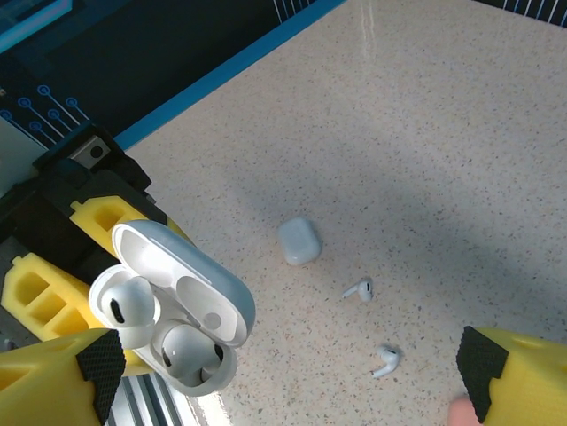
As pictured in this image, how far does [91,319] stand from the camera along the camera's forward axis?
0.124 metres

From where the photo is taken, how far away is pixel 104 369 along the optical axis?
0.086 metres

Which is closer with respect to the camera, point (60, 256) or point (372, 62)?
point (60, 256)

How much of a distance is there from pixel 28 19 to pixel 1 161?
0.526 metres

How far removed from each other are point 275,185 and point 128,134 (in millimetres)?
369

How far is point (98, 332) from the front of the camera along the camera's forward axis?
0.281 ft

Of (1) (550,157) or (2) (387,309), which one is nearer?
(2) (387,309)

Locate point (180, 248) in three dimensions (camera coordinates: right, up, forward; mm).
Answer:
(-34, -10, 112)

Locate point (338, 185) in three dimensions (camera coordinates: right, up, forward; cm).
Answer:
(7.2, 4.2, 46.3)

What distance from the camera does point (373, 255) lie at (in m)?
0.399

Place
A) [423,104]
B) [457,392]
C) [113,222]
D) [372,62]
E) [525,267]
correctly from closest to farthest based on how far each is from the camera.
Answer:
1. [113,222]
2. [457,392]
3. [525,267]
4. [423,104]
5. [372,62]

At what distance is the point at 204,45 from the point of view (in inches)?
26.74

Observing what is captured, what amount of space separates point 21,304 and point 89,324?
26 mm

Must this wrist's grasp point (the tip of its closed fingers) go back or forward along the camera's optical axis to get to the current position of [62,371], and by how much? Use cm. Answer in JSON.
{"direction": "back", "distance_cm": 2.3}

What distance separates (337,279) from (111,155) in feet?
0.933

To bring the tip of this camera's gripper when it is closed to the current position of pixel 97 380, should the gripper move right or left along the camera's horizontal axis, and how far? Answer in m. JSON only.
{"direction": "left", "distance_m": 0.046}

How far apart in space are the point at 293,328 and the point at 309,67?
17.81 inches

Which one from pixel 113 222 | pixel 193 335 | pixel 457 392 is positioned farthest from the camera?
pixel 457 392

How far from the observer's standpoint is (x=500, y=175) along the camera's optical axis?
1.333 feet

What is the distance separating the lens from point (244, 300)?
10.6 centimetres

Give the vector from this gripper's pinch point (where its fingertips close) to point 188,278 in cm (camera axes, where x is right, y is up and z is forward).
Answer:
(-3.2, 1.5, 1.6)

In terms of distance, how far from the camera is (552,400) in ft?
0.203

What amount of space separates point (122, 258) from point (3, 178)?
0.249 feet

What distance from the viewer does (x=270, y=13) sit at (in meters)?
0.712

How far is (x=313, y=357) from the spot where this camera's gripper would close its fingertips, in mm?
290

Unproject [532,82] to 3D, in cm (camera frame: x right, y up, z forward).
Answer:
(33.4, 18.1, 46.3)
